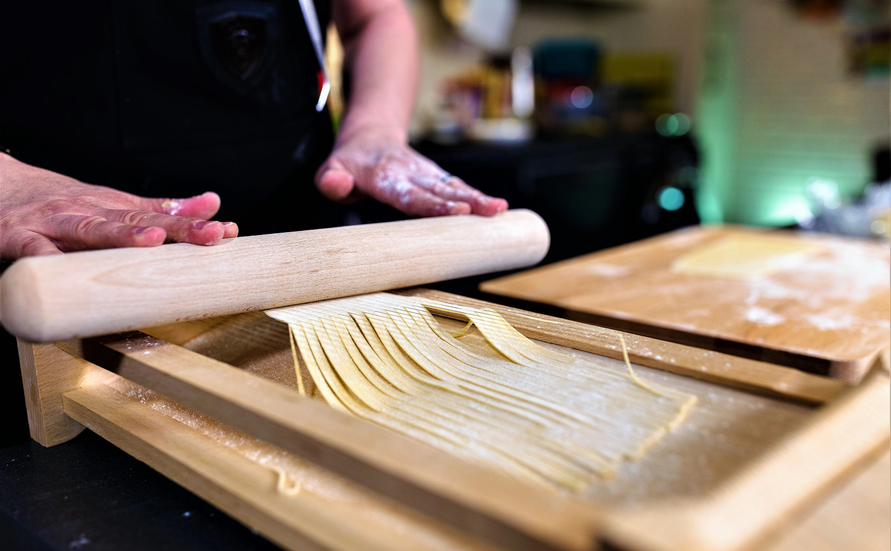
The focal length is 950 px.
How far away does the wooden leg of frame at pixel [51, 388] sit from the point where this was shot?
roughly 591 mm
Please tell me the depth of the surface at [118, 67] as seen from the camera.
roughly 796 mm
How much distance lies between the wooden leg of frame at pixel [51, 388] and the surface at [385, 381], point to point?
roughly 218 mm
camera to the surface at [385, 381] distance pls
roughly 539 mm
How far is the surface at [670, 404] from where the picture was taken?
roughly 497 mm
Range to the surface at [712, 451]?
roughly 461 mm
